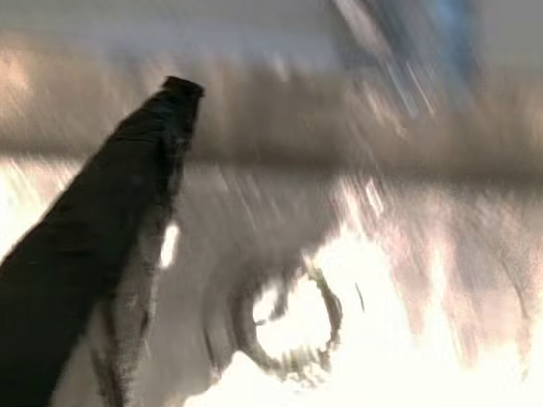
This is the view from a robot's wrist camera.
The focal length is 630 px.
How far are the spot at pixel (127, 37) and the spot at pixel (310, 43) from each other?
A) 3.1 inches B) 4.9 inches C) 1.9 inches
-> A) 3.1 inches
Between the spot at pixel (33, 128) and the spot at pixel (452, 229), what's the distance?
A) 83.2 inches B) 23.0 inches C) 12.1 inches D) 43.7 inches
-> C) 12.1 inches
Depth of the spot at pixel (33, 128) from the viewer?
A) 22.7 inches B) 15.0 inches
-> B) 15.0 inches
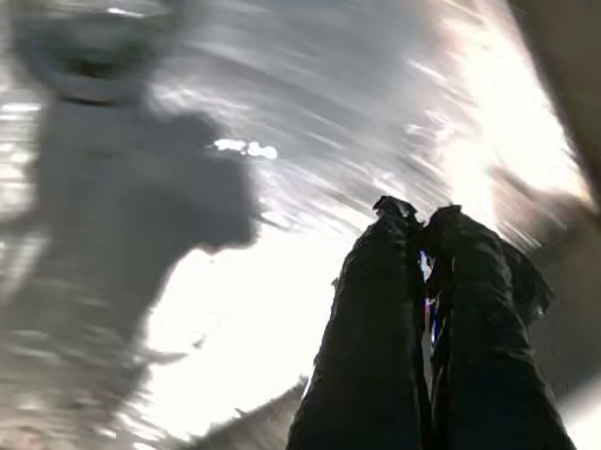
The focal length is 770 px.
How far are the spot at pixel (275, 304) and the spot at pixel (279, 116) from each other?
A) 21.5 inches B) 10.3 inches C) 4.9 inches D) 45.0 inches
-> C) 4.9 inches
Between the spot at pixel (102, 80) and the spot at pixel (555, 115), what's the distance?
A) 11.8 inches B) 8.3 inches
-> A) 11.8 inches
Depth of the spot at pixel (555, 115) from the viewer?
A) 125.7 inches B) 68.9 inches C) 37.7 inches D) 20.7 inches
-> D) 20.7 inches
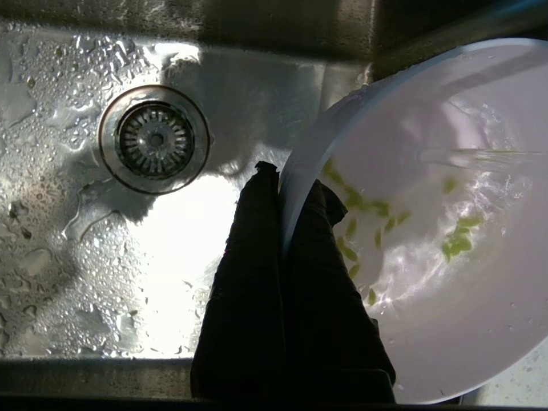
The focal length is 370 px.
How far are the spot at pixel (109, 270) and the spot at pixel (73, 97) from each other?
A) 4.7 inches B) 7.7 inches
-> B) 7.7 inches
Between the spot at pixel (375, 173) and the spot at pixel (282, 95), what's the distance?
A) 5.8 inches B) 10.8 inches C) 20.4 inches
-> B) 10.8 inches
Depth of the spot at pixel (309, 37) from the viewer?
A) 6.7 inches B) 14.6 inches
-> B) 14.6 inches
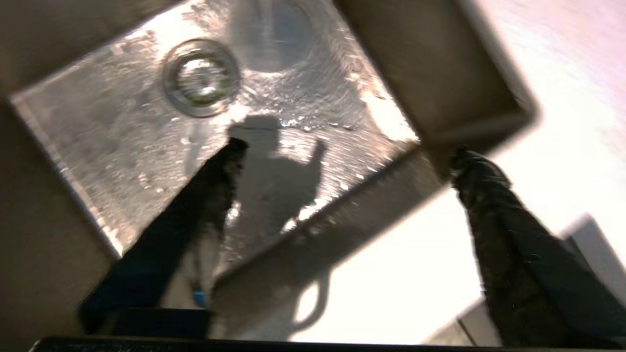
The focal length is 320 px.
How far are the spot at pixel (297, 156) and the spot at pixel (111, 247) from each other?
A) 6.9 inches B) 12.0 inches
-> B) 12.0 inches
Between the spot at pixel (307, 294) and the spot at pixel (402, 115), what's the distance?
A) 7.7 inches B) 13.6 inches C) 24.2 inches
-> B) 13.6 inches
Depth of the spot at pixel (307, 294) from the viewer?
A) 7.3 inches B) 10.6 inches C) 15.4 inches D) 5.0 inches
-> B) 10.6 inches
